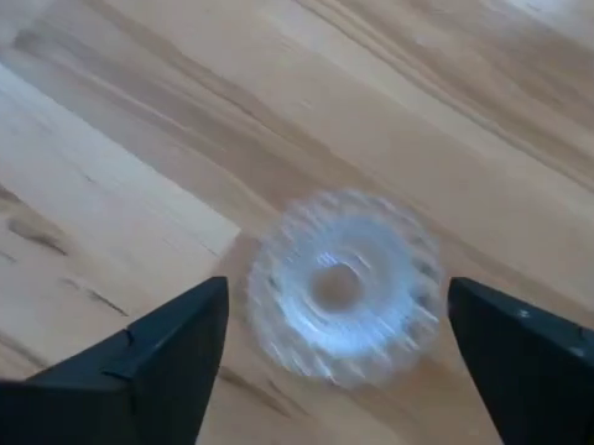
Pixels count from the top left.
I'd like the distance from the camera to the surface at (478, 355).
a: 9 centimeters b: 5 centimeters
a
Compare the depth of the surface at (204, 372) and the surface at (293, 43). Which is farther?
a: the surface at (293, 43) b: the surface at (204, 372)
a
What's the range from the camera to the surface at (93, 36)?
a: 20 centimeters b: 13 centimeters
a
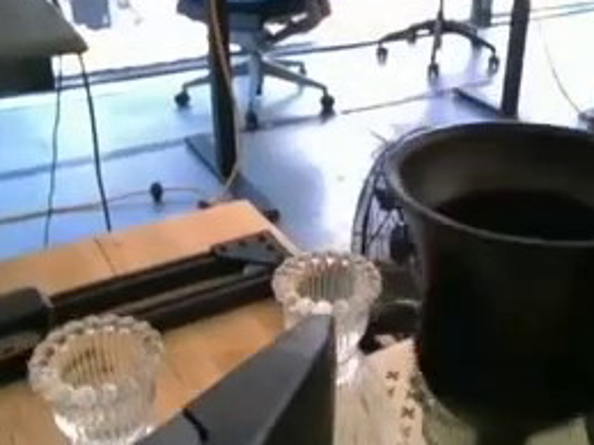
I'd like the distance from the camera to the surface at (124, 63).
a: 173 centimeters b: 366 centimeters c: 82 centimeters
b
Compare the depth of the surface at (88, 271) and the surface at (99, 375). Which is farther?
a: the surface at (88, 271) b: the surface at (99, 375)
a
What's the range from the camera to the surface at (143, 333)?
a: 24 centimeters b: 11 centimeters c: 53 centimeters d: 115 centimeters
a
